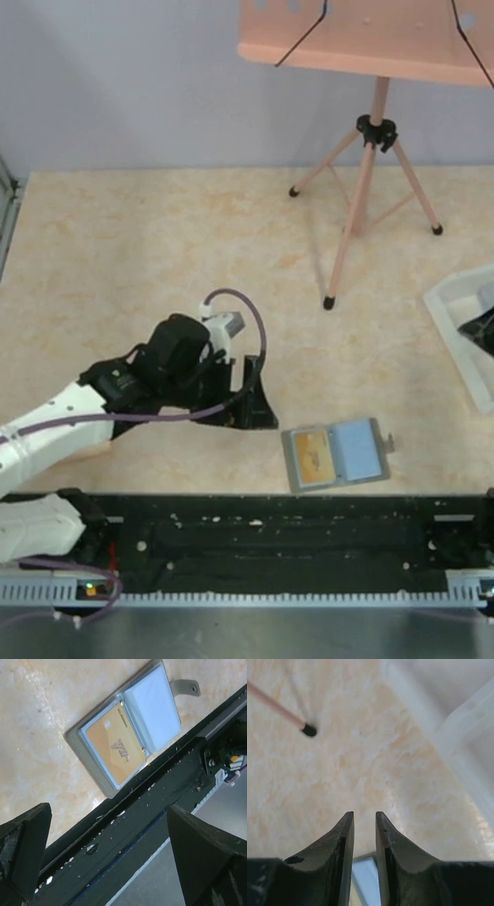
jaw tips to the card holder at pixel (127,734) forward along the gripper's axis (inches) = 5
end effector to the orange card at pixel (114,746) axial (inches) = 5
left/right shift for the card holder at pixel (127,734) (inches; count right as positive) = 1
